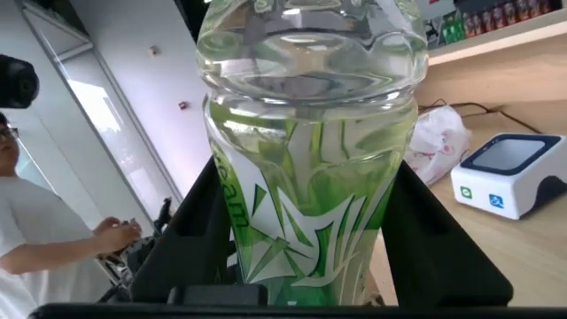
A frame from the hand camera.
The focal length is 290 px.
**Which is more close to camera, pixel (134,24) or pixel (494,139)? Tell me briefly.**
Pixel (494,139) is in front.

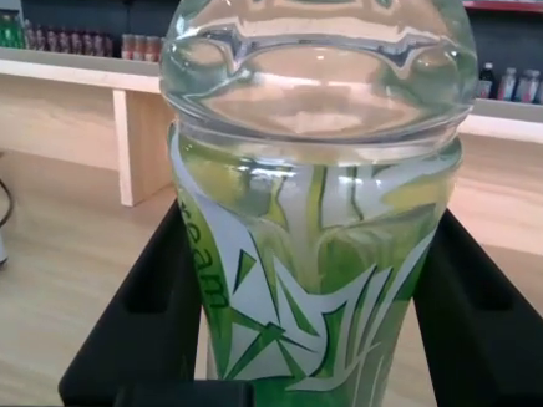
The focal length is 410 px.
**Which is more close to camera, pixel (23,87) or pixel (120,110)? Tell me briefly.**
Pixel (120,110) is in front.

